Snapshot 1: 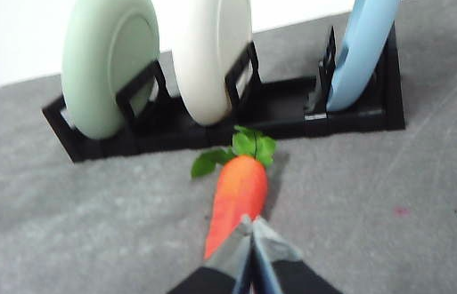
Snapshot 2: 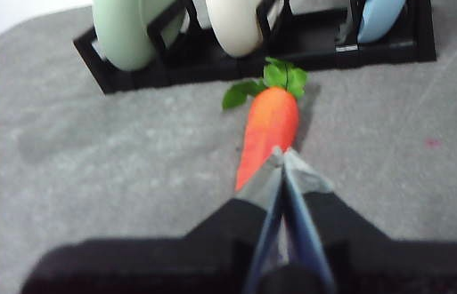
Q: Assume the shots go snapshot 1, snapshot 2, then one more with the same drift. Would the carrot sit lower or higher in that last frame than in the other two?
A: higher
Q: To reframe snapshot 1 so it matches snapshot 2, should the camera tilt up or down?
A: down
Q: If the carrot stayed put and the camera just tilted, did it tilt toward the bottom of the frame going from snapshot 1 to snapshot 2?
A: yes
